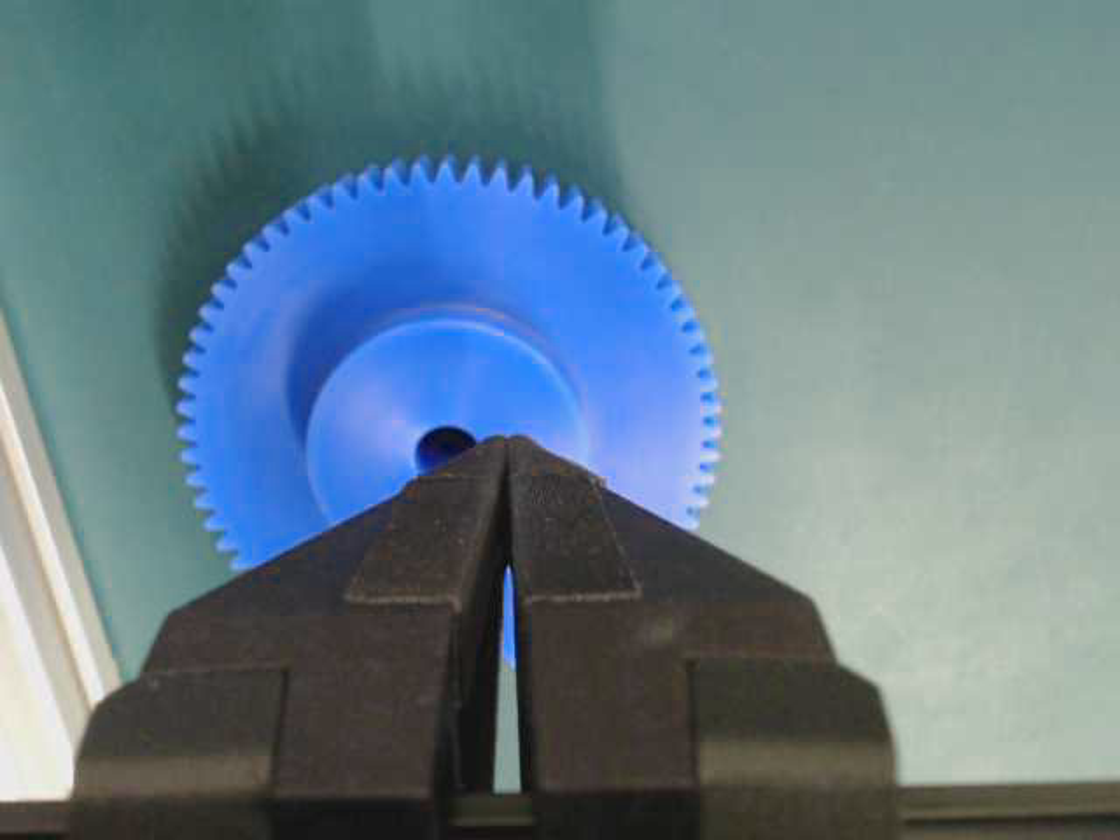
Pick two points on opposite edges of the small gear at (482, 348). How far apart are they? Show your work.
Actual size ≈ 9.9 cm
Edges: (182, 378), (699, 328)
Size in pixels = √((699 - 182)² + (378 - 328)²) = 519 px
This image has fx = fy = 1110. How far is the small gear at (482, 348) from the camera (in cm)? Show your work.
Depth = focal length × actual size / size in pixels = 1110 × 9.9 / 519 = 21.2 cm
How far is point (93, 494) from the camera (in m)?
0.235
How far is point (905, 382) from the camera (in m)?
0.229
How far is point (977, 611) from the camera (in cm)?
24.8
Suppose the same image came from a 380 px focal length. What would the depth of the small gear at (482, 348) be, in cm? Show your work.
Depth = focal length × actual size / size in pixels = 380 × 9.9 / 519 = 7.2 cm
